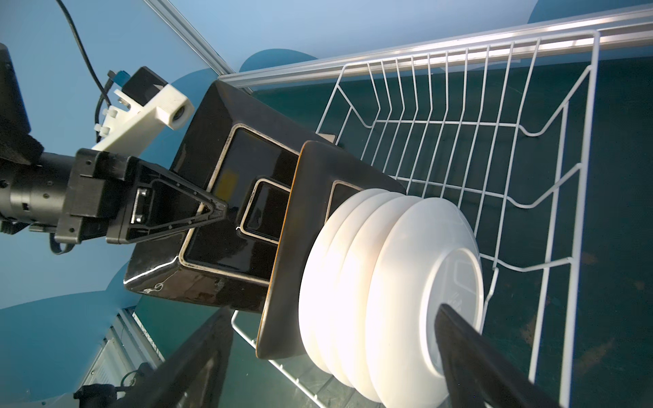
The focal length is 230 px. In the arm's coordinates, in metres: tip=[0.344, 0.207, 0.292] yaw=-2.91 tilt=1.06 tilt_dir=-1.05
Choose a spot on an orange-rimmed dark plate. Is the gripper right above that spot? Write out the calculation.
Orange-rimmed dark plate: at (317, 197)
Going straight down, the gripper lands at: (391, 328)
Offset right in the picture ≈ -0.050 m
Offset up in the picture ≈ 0.105 m
Picture right, in the arm's axes = (cos(yaw), sin(yaw)) = (cos(-2.91), sin(-2.91)) = (-0.973, -0.230)
Picture up, in the arm's axes = (-sin(yaw), cos(yaw)) = (0.230, -0.973)
Move = offset right × picture right + offset up × picture up = -0.050 × (-0.973, -0.230) + 0.105 × (0.230, -0.973) = (0.073, -0.091) m
New position = tip + move = (0.344, 0.207) + (0.073, -0.091) = (0.417, 0.116) m
Distance to move = √(0.073² + (-0.091)²) = 0.117 m
Lined up (within 0.02 m)? 0.117 ≥ 0.02, so no
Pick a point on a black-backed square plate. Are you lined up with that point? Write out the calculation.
Black-backed square plate: at (212, 148)
Going straight down, the gripper lands at: (391, 328)
Offset right in the picture ≈ -0.140 m
Offset up in the picture ≈ 0.147 m
Picture right, in the arm's axes = (cos(yaw), sin(yaw)) = (cos(-2.91), sin(-2.91)) = (-0.973, -0.230)
Picture up, in the arm's axes = (-sin(yaw), cos(yaw)) = (0.230, -0.973)
Move = offset right × picture right + offset up × picture up = -0.140 × (-0.973, -0.230) + 0.147 × (0.230, -0.973) = (0.170, -0.111) m
New position = tip + move = (0.344, 0.207) + (0.170, -0.111) = (0.514, 0.096) m
Distance to move = √(0.170² + (-0.111)²) = 0.203 m
Lined up (within 0.02 m)? 0.203 ≥ 0.02, so no
